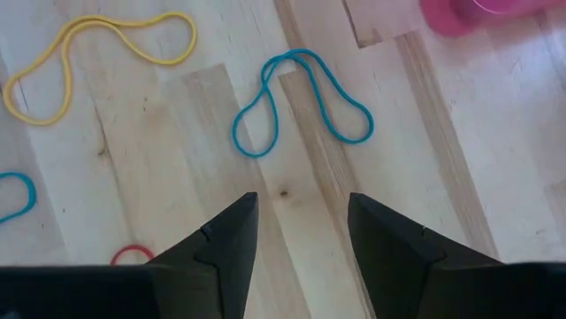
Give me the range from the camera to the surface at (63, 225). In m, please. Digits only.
0.185
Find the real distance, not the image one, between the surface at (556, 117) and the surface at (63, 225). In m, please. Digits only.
0.338
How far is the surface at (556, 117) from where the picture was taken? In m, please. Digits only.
0.195
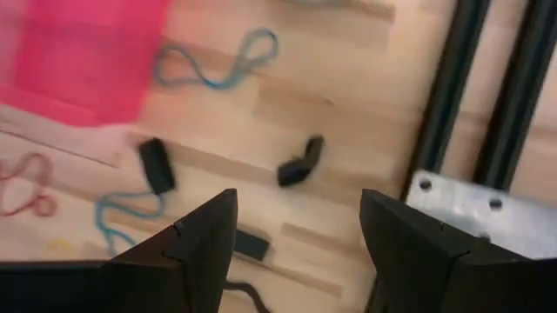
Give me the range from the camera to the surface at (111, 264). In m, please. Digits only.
0.037
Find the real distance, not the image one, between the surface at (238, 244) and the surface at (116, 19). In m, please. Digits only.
0.269
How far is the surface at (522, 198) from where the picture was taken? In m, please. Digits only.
0.240
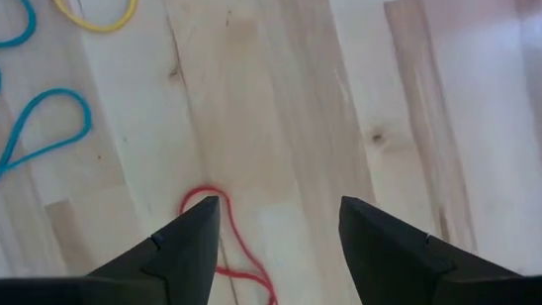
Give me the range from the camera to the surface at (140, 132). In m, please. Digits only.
0.171
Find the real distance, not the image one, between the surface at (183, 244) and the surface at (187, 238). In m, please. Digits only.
0.003
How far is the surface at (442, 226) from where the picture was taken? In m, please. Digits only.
0.205
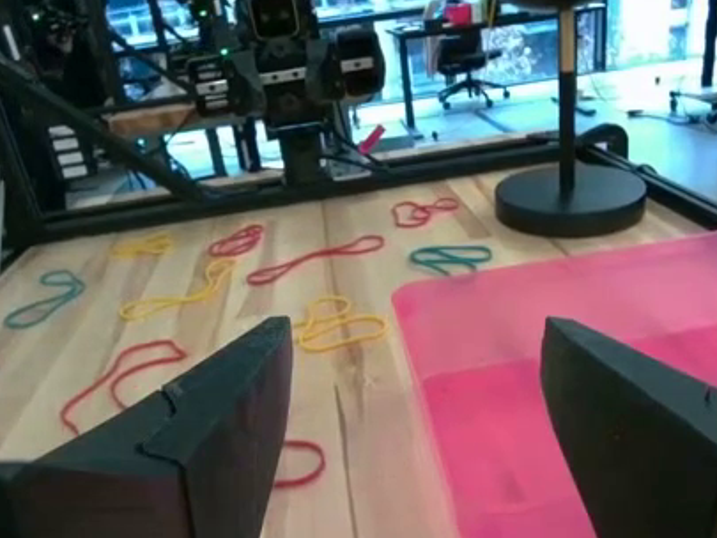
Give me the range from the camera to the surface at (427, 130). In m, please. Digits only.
4.235
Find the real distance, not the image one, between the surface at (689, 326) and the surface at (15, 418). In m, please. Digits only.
0.480
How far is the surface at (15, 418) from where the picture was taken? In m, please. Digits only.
0.416
